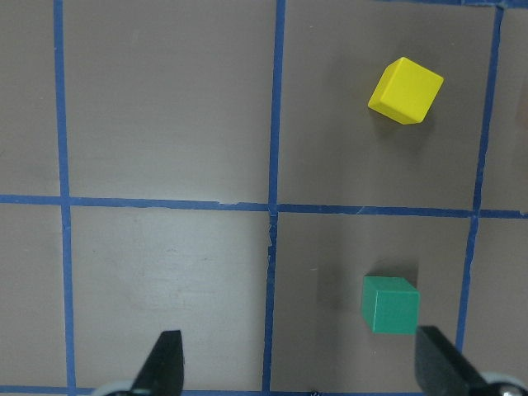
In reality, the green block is 2.5 in wide.
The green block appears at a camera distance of 16.4 in.
